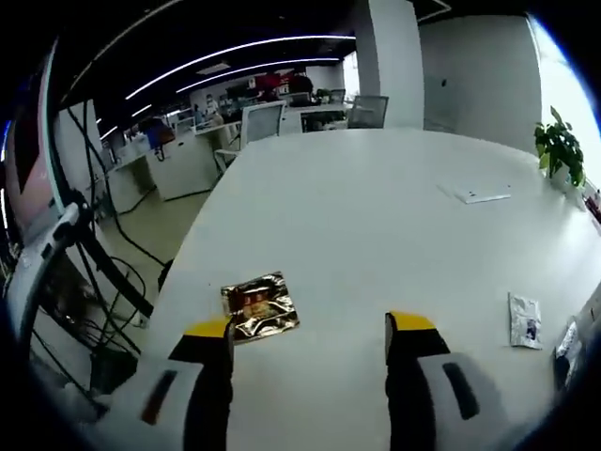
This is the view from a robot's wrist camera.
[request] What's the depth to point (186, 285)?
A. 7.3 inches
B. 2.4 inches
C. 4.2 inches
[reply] A
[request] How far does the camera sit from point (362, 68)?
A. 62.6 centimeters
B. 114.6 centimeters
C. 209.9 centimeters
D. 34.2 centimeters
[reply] C
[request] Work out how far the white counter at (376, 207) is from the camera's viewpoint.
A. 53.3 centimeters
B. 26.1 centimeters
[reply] B
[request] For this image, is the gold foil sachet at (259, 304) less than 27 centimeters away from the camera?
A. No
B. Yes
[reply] B
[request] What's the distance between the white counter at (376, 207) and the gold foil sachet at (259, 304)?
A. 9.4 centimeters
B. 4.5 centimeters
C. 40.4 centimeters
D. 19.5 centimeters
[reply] D
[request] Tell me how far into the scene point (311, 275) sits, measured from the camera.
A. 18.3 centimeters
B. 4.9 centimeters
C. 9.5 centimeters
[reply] A
